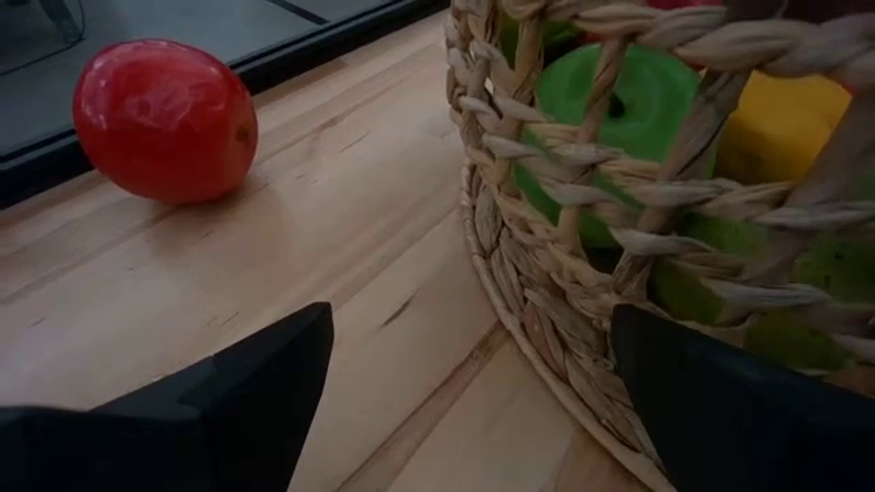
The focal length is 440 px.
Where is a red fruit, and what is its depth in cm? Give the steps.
Position in the image: (166, 123)
Endpoints: (144, 196), (185, 46)
Size in pixels = √((185 − 144)² + (196 − 46)²) = 156 px
True size ≈ 7.4 cm
Distance = focal length × true size / size in pixels = 440 × 7.4 / 156 = 20.9 cm
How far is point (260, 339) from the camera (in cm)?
8.2
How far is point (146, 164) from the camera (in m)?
0.197
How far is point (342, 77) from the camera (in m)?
0.325
